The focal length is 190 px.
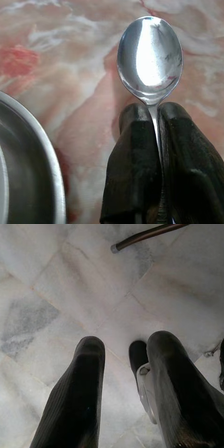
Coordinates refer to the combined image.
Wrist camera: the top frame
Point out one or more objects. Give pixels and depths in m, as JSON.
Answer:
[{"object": "metal spoon", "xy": [150, 56], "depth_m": 0.115}]

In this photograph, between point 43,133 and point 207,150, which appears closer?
point 207,150

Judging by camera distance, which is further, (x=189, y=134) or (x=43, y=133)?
(x=43, y=133)

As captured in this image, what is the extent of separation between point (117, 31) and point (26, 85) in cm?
11.9

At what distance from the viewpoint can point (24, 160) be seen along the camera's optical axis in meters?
0.126

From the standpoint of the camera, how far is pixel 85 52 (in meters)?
0.197

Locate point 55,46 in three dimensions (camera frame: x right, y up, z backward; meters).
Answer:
(-0.060, 0.069, -0.200)

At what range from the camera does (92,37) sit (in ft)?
0.689

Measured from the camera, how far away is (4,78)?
177mm

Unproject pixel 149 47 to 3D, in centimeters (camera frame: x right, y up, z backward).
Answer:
(2.3, 4.1, -11.5)

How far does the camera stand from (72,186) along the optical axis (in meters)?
0.134

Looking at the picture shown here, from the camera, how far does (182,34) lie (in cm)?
22.4

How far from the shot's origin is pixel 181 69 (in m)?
0.117

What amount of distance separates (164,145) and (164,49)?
6.8 centimetres

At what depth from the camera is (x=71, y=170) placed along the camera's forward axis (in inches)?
5.46

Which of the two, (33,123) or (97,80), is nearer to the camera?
(33,123)

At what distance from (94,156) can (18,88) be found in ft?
0.304

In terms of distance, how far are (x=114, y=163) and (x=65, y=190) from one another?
0.085 m
